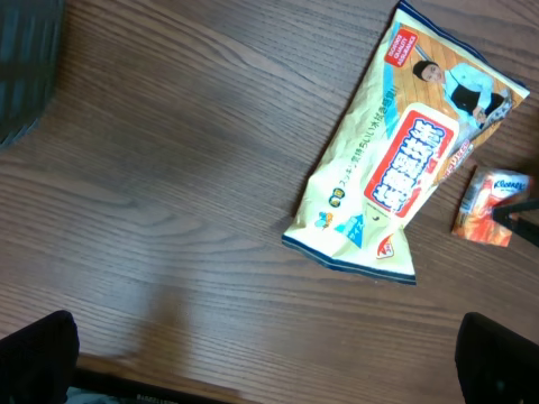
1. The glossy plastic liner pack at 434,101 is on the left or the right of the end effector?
right
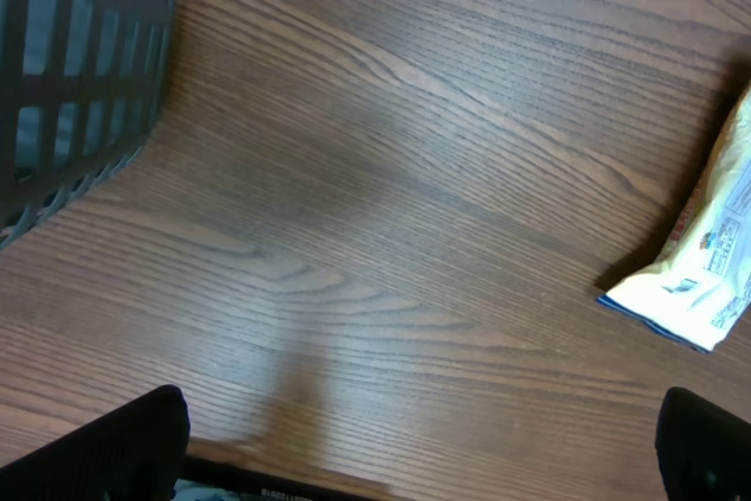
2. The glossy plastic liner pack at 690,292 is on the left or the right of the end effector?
right
